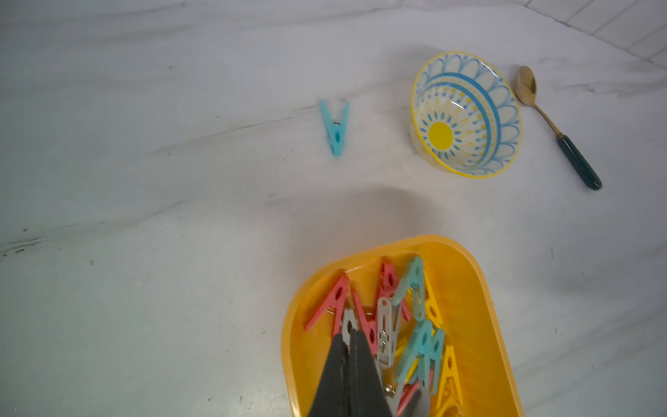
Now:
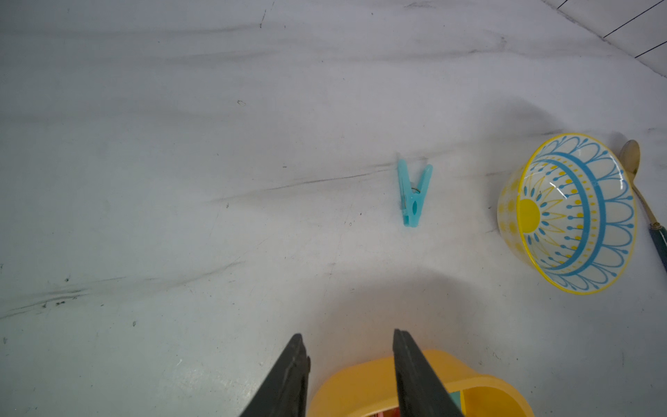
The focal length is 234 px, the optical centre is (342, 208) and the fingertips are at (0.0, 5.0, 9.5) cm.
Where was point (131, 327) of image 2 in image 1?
[89, 266]
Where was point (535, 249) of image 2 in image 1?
[451, 162]
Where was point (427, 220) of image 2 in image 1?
[353, 149]
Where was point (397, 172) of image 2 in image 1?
[320, 112]
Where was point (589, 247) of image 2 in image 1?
[491, 149]
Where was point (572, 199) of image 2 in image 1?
[475, 115]
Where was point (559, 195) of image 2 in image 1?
[465, 115]
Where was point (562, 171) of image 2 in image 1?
[461, 92]
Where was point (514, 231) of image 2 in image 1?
[430, 149]
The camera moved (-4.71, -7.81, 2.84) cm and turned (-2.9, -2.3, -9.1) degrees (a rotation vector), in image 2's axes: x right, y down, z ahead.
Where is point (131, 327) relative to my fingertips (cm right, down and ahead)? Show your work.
In image 1: (89, 266)
Lens distortion: small
Without the rotation = (89, 266) rotated by (2.9, 2.3, 9.1) degrees = (105, 214)
Parallax in y = 214 - 327 = -113 px
Pixels from centre = 214 - 208 = 6 px
Depth = (focal length · move down - pixels from centre · move ahead) / parallax = (234 · (-7.81) - 6 · 2.84) / (-113) = (-1827.54 - 17.04) / (-113) = -1844.58 / (-113) = 16.3 cm
Right of the camera ≈ -14.8 cm
Down from the camera ≈ 7.8 cm
From the fingertips = (right, down, depth) - fingertips = (-14.8, 7.8, 16.3) - (0.0, 5.0, 9.5) = (-14.8, 2.8, 6.8) cm
Would closing now pinch that exact spot? no
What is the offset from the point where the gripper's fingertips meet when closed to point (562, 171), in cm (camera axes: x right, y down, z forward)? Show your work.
In image 1: (461, 92)
Lens distortion: small, but non-square pixels can throw off triangulation
Depth by eye ≈ 22.0 cm
Right of the camera ≈ 20.7 cm
Down from the camera ≈ -3.3 cm
From the fingertips = (right, down, depth) - fingertips = (20.7, -3.3, 22.0) - (0.0, 5.0, 9.5) = (20.7, -8.3, 12.5) cm
Would closing now pinch that exact spot? no
